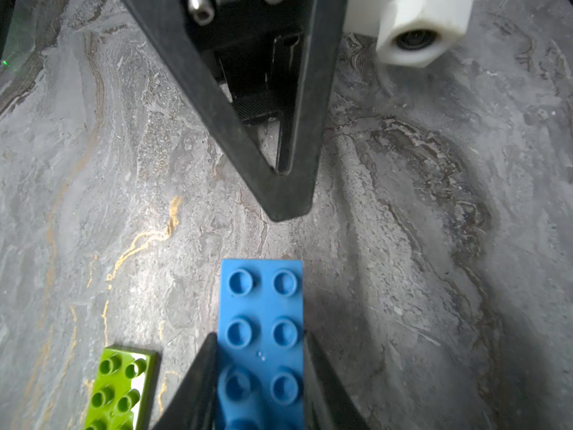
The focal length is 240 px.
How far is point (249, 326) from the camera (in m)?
0.08
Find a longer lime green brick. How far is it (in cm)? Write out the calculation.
Position in the image: (116, 411)
Edge pixels: (93, 387), (147, 395)
Size in the image = √((147 − 93)² + (395 − 387)²) = 55 px
Real size ≈ 3.3 cm
Depth = focal length × real size / size in the image = 240 × 3.3 / 55 = 14.4 cm
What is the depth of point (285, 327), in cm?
8.6
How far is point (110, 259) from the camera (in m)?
0.17
